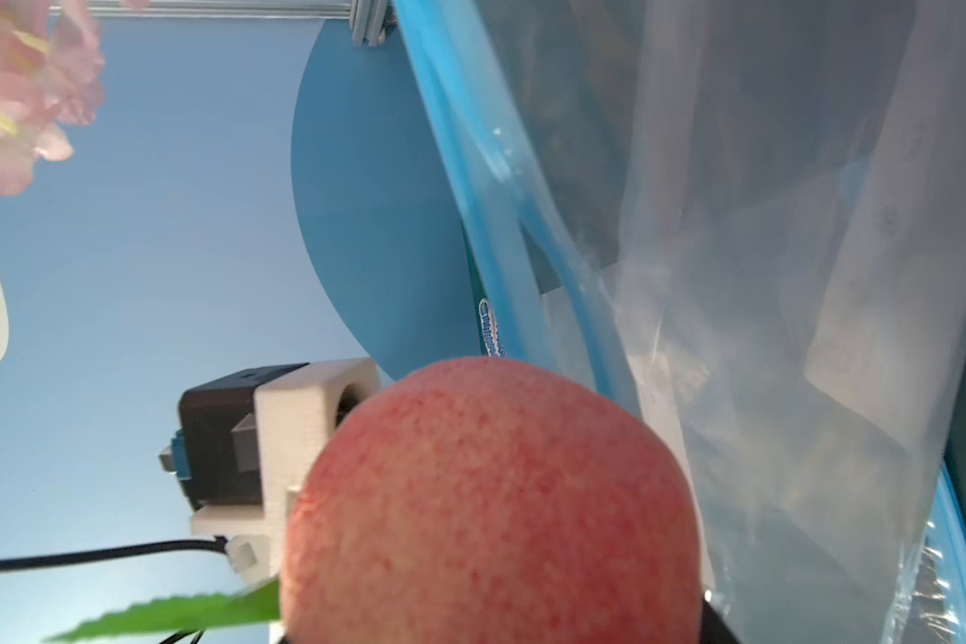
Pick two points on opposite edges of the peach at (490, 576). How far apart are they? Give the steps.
Physical span ≈ 6.5 cm
Edge pixels: (282, 576), (699, 576)
Span in pixels = 699 - 282 = 417 px
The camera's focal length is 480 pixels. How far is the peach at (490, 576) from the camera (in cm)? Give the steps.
Distance from the camera = focal length · physical span / span in pixels = 480 · 6.5 / 417 = 7.5 cm
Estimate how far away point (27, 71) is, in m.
0.168
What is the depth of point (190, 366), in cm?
58.8
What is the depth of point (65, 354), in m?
0.539
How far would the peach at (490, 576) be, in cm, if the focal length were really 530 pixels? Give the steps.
Distance from the camera = focal length · physical span / span in pixels = 530 · 6.5 / 417 = 8.3 cm
